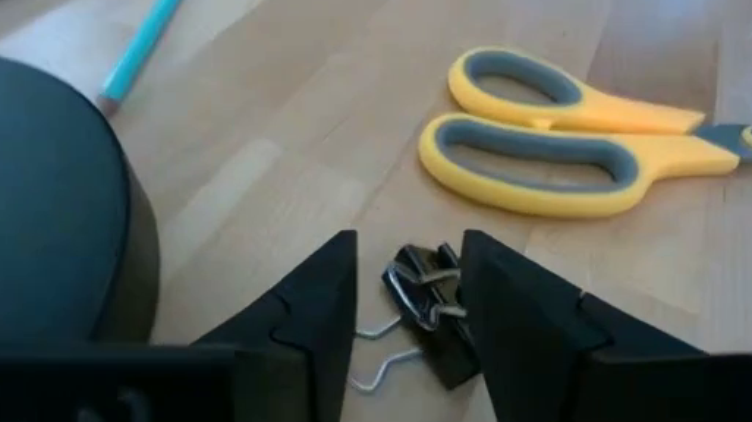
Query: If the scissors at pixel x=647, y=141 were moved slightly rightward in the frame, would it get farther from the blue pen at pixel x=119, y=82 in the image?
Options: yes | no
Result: yes
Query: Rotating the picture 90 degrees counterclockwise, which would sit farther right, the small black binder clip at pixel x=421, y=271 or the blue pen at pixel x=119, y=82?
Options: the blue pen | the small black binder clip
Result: the small black binder clip
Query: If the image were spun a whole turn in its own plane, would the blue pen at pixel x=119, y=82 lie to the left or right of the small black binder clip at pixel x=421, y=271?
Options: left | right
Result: left
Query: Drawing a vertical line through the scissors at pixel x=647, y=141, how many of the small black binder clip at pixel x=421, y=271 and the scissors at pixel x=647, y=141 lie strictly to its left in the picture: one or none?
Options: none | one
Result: one
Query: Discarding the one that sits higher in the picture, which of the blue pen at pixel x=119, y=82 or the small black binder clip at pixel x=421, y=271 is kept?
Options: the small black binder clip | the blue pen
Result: the small black binder clip
